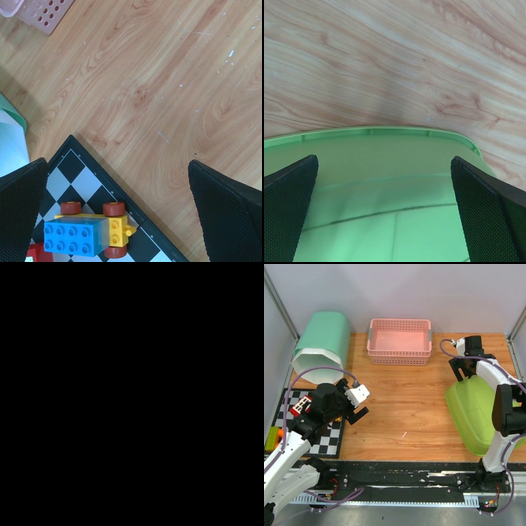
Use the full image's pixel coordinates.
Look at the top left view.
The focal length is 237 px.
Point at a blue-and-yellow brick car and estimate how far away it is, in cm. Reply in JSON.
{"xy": [93, 229], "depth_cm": 24.1}
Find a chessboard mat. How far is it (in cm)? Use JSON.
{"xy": [85, 180], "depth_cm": 32.6}
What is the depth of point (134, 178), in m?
0.32
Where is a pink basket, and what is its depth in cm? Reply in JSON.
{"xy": [35, 11], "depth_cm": 35.7}
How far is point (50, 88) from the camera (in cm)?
39.6
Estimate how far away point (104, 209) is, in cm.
28.6
